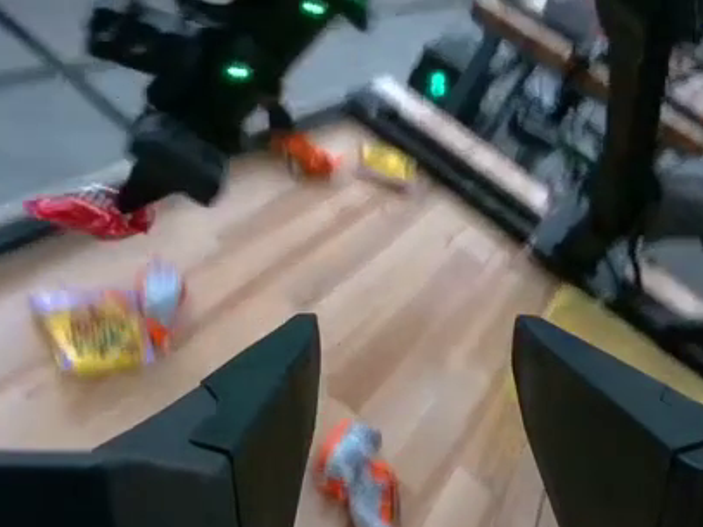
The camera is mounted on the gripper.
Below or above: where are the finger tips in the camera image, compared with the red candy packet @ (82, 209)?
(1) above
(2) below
(2)

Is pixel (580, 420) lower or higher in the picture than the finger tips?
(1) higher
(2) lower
(2)

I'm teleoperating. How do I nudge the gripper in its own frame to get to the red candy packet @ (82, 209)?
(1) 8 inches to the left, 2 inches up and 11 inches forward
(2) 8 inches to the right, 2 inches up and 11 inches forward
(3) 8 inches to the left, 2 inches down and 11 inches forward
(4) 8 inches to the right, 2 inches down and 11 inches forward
(3)

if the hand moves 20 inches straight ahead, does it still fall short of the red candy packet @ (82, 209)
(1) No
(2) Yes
(1)

